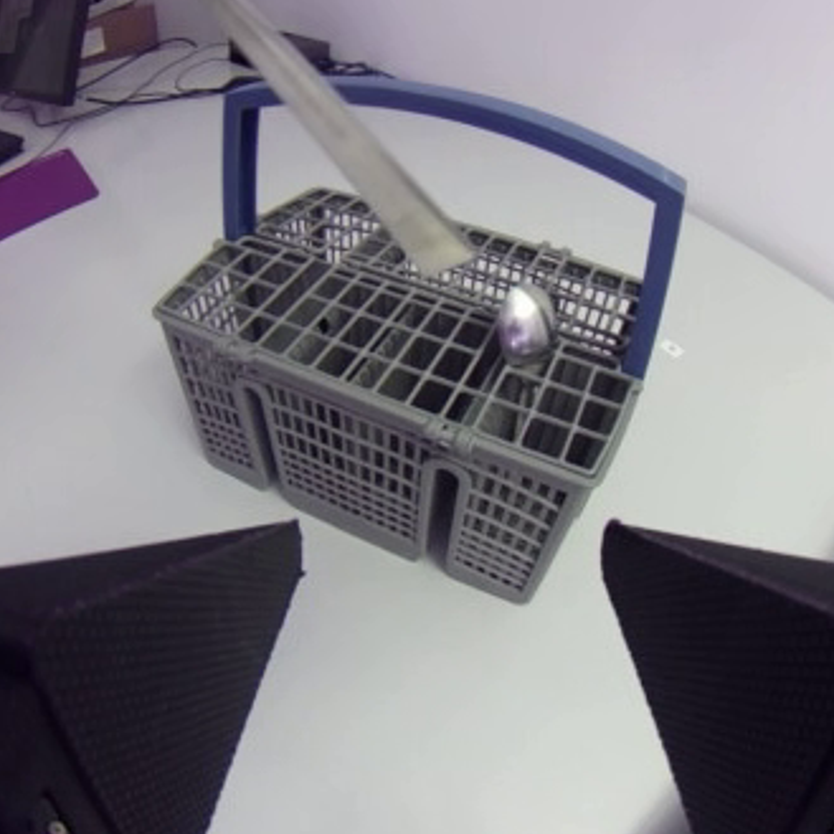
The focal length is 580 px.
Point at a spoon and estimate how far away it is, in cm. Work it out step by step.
Location: (528, 323)
Edges: (527, 285), (527, 363)
Size in pixels = 363 - 285 = 78 px
Physical size ≈ 3.2 cm
Distance from the camera = focal length × physical size / size in pixels = 580 × 3.2 / 78 = 23.8 cm
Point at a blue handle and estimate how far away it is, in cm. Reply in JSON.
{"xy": [487, 117], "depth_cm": 19.5}
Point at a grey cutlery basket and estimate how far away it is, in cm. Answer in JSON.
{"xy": [356, 394], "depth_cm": 21.8}
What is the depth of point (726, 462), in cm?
37.2
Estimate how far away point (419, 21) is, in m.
0.835
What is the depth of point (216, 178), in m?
0.610
